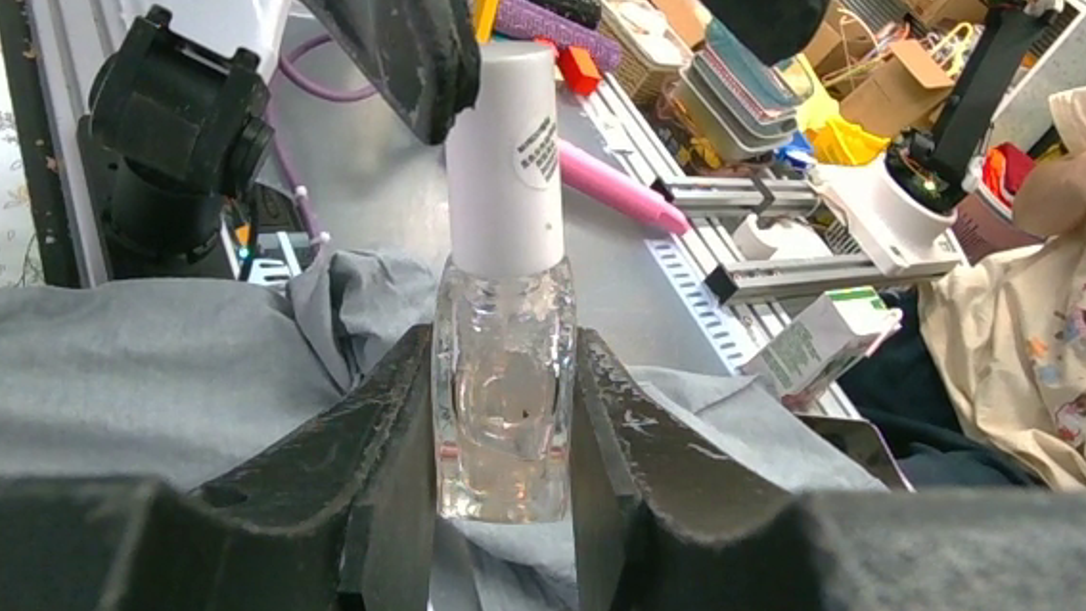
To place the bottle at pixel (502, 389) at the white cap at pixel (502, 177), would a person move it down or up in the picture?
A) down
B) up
B
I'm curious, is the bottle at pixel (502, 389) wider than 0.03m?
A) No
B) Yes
A
